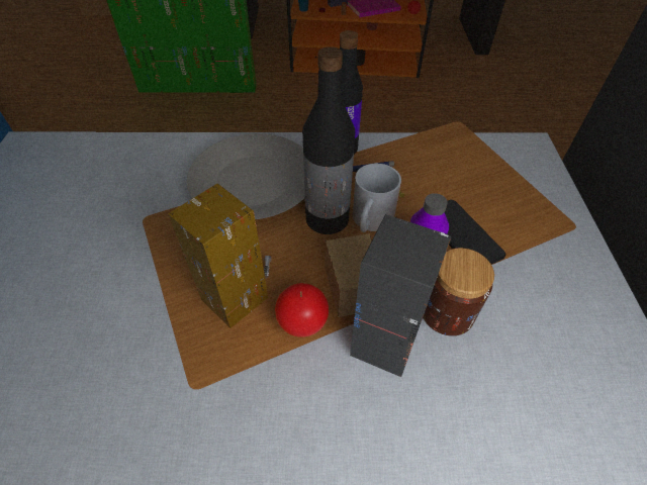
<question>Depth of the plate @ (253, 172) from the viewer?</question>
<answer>84.5 cm or so.</answer>
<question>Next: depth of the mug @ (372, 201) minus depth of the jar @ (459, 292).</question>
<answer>Looks like 14.9 cm.</answer>
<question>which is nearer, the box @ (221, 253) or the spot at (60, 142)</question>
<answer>It looks like the box @ (221, 253) is nearer.</answer>
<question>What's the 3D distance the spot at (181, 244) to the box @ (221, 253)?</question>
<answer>Roughly 6.9 cm in a straight line.</answer>
